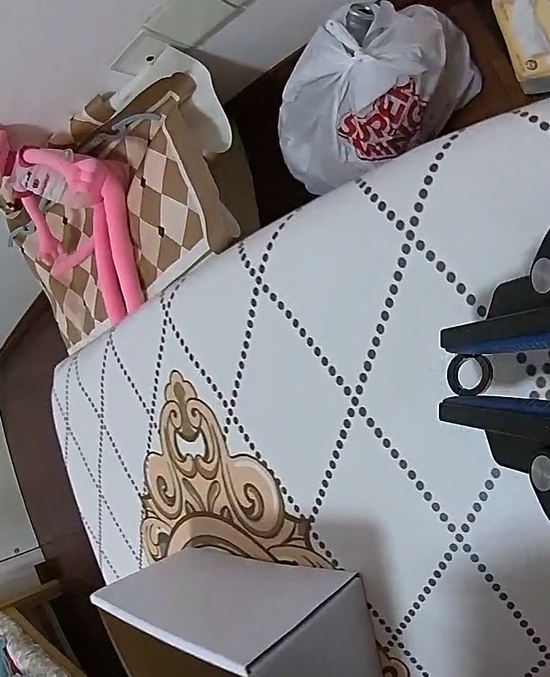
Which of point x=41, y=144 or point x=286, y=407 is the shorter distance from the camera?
Point x=286, y=407

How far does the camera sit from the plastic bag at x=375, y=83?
414 millimeters

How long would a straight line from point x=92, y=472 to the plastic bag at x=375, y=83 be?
448 millimeters

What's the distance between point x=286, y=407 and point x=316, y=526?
53 millimeters

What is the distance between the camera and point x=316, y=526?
183 millimeters

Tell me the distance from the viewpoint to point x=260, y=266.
188 millimeters

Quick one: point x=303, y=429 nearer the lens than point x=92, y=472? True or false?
True

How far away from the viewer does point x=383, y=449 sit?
159 millimeters

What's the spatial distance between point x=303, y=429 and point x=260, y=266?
69 millimeters

